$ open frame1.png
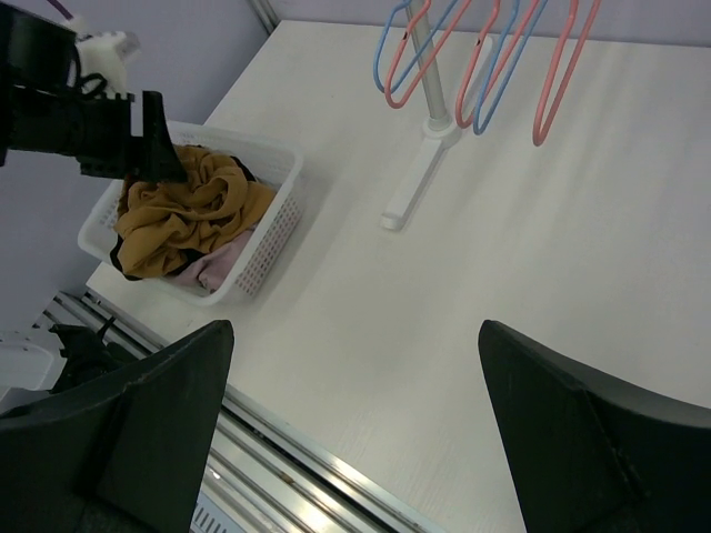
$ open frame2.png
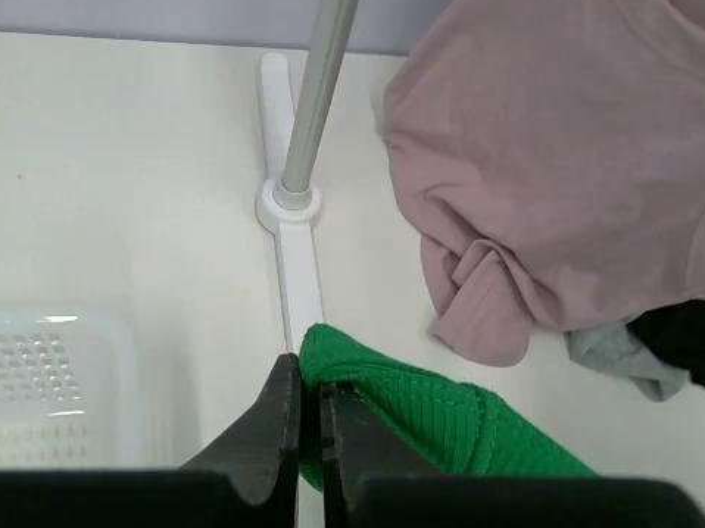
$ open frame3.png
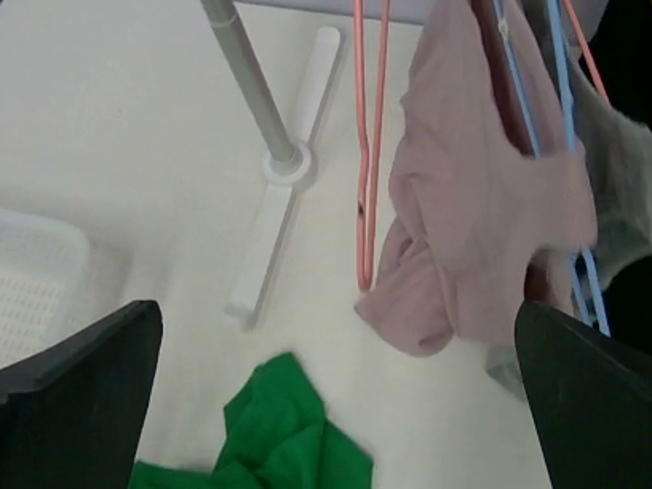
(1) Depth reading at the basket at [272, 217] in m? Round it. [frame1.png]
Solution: Looks like 0.58 meters.
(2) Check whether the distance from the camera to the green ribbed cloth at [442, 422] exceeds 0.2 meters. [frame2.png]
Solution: no
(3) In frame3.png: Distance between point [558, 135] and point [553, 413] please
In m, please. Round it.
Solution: Straight line: 0.19 meters.
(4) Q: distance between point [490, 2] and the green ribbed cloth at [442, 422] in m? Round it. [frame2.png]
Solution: roughly 0.45 meters
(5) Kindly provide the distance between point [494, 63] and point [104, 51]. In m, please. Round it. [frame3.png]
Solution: Approximately 0.59 meters.
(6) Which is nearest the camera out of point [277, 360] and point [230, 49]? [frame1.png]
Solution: Point [277, 360] is nearer the lens.
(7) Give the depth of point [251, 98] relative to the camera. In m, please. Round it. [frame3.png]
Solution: 0.55 meters, roughly.
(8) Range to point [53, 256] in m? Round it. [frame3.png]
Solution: Roughly 0.65 meters from the viewpoint.
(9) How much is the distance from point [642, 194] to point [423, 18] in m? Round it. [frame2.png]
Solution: 0.35 meters
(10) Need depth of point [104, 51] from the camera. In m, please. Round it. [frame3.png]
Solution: Point [104, 51] sits about 0.82 meters away.
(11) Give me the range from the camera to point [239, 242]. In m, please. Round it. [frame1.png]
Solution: Point [239, 242] sits about 0.60 meters away.
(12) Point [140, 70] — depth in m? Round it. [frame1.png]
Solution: Around 0.80 meters.
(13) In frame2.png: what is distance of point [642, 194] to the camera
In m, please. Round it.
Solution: Somewhere near 0.41 meters.
